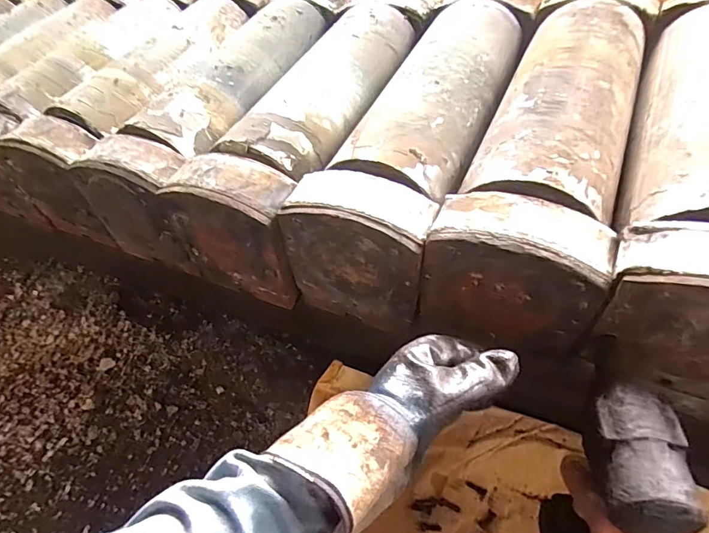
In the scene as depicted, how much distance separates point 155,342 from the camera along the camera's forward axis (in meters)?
0.979

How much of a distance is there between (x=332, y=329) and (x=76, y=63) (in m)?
0.701

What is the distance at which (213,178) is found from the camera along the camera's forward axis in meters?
0.519

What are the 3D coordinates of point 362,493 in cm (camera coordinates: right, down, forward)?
(0.5, 13.6, 26.8)

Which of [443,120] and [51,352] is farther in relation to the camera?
[51,352]

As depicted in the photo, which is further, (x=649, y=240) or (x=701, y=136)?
(x=701, y=136)

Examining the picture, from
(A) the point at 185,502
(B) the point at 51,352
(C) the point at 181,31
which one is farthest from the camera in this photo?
(B) the point at 51,352

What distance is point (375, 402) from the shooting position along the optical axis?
325 millimetres

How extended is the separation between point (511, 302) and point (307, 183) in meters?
0.249

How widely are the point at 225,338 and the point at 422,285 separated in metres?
0.616

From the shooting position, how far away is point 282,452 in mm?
297

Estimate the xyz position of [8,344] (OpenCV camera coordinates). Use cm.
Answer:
(-78.3, 17.6, 98.6)

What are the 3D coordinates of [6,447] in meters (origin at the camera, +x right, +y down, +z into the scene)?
(-0.673, 0.350, 0.835)

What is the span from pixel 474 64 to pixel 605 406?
1.532 ft

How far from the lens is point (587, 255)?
40.9 cm

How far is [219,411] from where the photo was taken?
34.03 inches

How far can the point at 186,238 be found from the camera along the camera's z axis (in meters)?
0.584

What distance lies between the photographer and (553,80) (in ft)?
1.845

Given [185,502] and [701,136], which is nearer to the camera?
[185,502]

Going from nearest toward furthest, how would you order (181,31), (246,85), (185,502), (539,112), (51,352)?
(185,502) → (539,112) → (246,85) → (181,31) → (51,352)

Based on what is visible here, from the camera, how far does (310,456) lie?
11.42 inches

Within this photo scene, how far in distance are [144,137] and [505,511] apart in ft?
2.501

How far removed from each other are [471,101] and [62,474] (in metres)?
0.925
